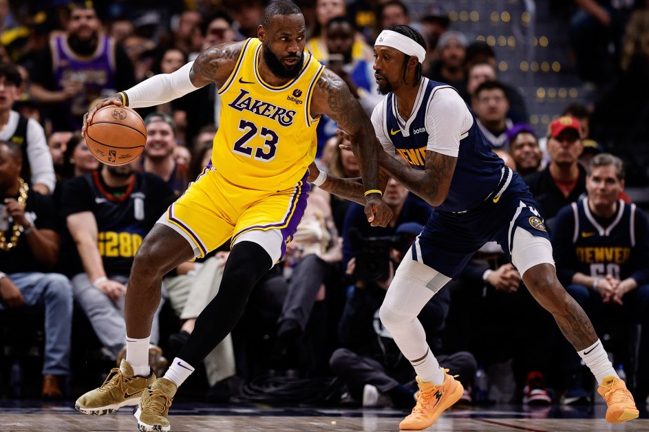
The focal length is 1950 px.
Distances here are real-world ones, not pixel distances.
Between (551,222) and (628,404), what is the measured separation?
17.3 feet

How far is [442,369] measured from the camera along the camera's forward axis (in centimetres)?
1165

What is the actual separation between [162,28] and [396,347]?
10.2 m

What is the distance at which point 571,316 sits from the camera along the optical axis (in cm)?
1051

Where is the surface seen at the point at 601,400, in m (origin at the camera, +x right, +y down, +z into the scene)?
(2.19, 1.46, 15.37)

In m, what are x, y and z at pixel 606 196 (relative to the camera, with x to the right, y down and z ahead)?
(2.14, -0.15, 14.77)

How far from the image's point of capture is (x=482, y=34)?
2476cm

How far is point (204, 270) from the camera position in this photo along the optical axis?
577 inches

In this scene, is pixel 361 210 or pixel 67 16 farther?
pixel 67 16

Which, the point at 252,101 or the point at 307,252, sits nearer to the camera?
the point at 252,101

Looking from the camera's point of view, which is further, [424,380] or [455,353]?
[455,353]

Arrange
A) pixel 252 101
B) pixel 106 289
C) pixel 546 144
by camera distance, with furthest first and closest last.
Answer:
pixel 546 144
pixel 106 289
pixel 252 101

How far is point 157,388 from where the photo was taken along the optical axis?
32.1ft

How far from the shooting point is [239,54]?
10424 mm

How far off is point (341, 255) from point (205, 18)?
221 inches

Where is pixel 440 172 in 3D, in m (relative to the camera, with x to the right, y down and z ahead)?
(0.62, -0.23, 10.37)

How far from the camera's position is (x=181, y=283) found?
49.6 ft

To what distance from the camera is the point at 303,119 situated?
10.5 meters

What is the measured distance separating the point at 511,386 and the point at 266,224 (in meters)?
5.35

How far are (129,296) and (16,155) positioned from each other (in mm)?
4595

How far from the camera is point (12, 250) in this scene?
579 inches

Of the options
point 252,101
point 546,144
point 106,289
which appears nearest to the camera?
point 252,101

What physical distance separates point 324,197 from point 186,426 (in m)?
5.48
